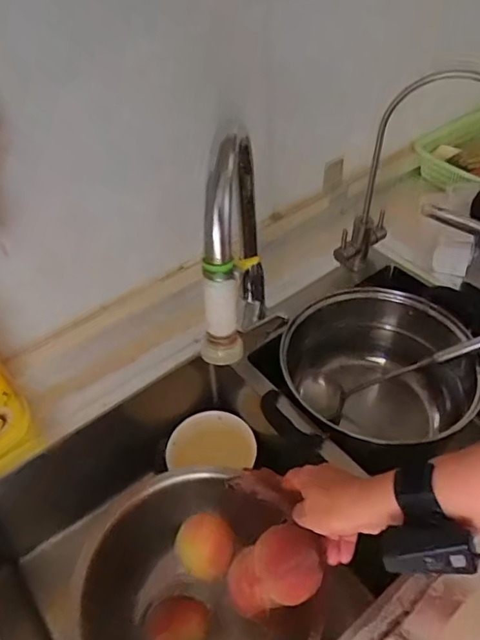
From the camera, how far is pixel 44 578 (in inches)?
29.24

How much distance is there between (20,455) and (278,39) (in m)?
0.662

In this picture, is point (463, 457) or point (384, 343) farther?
point (384, 343)

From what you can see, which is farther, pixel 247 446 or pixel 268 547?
pixel 247 446

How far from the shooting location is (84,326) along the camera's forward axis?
741 millimetres

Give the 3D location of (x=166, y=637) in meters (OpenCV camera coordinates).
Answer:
(-0.090, 0.386, 0.618)

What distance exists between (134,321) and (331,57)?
0.478 meters

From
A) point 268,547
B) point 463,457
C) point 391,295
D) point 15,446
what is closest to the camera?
point 463,457

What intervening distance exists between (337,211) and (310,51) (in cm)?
31.0

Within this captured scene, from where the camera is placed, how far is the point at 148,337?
0.818 metres

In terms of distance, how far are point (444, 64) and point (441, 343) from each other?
2.174ft

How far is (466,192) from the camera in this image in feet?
2.726

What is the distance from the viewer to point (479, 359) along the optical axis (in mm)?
702

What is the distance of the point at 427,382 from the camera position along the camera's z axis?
76.3 cm

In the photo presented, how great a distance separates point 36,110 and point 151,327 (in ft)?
1.487

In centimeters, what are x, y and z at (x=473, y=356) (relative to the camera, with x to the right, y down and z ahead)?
(32.0, 5.0, 69.9)

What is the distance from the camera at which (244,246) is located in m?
0.653

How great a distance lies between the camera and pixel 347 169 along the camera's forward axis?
3.332ft

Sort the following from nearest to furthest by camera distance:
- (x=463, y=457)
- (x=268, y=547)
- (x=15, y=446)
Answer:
(x=463, y=457)
(x=268, y=547)
(x=15, y=446)

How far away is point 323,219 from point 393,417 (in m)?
0.379

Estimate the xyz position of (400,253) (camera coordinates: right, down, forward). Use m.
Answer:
(0.290, -0.120, 0.922)

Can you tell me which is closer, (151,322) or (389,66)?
(389,66)

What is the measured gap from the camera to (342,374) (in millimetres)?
875
